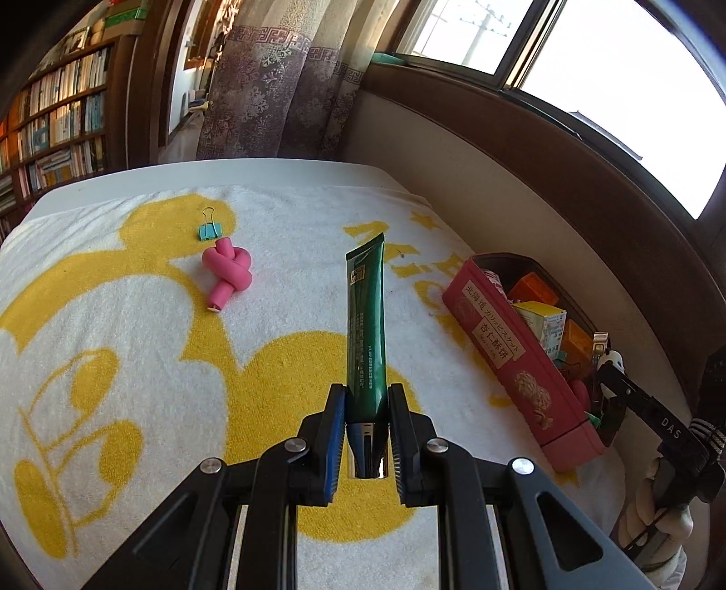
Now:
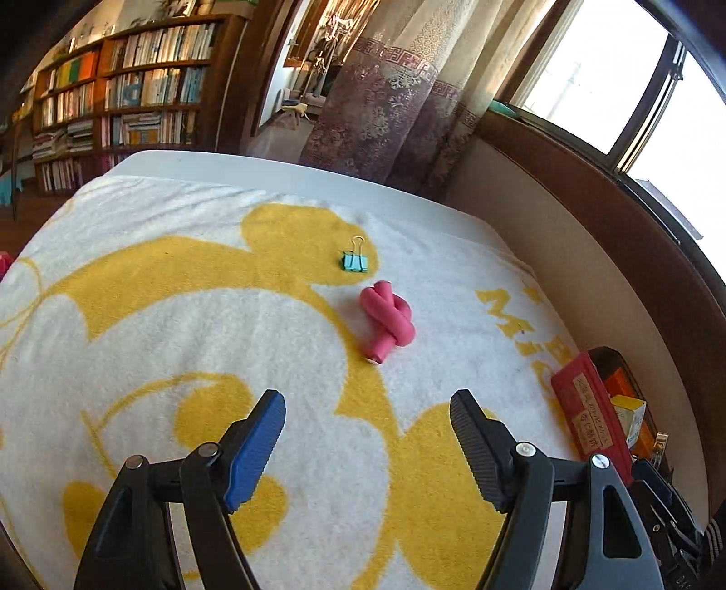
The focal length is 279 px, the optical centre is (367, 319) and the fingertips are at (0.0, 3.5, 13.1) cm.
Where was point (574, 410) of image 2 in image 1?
[472, 322]
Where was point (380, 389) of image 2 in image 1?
[220, 331]
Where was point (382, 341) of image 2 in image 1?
[219, 290]
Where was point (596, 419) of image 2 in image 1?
[498, 327]
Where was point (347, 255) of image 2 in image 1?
[202, 227]
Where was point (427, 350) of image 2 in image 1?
[275, 289]
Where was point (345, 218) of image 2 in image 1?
[210, 197]
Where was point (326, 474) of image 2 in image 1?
[172, 413]
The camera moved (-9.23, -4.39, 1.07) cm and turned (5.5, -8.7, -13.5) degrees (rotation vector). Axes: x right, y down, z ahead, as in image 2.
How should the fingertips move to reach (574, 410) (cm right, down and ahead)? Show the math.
Same point in image 1: (472, 322)
Lens distortion: too large to triangulate
Depth ≈ 23.7 cm
Right of the camera ≈ 23.2 cm
Down from the camera ≈ 10.2 cm
From the fingertips = (right, down, depth) - fingertips = (23.2, 10.2, 23.7) - (0.0, 3.5, 13.1) = (23.2, 6.7, 10.6) cm
Between the fingers? no
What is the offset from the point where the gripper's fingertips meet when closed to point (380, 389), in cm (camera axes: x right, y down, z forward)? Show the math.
Same point in image 1: (220, 331)
Lens distortion: too large to triangulate
Depth ≈ 19.6 cm
Right of the camera = (x - centre x) × depth / focal length = (380 - 367) × 19.6 / 279 = 0.9 cm
Down from the camera = (y - centre y) × depth / focal length = (389 - 319) × 19.6 / 279 = 4.9 cm
From the fingertips = (right, down, depth) - fingertips = (0.9, 4.9, 19.6) - (0.0, 3.5, 13.1) = (0.9, 1.4, 6.5) cm
Between the fingers? no
